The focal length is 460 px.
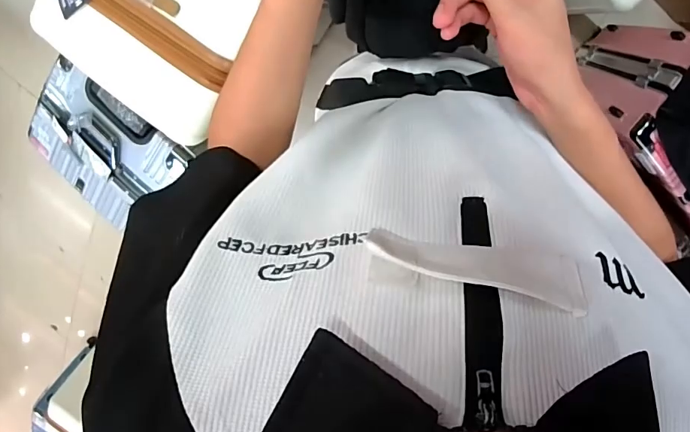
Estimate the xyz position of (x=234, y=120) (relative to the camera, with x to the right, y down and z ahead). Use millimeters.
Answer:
(-82, -69, 327)

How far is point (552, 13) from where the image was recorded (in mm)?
253

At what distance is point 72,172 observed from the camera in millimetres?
958

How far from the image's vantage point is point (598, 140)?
0.28 m

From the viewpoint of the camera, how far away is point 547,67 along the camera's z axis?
0.870 feet

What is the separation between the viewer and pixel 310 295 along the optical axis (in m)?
0.22

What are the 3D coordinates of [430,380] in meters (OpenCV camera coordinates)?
(0.034, 0.068, 0.178)

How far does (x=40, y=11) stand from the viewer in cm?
74.4

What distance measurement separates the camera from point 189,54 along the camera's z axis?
2.316 feet

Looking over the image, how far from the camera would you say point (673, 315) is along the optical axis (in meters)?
0.21

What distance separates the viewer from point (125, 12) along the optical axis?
26.91 inches
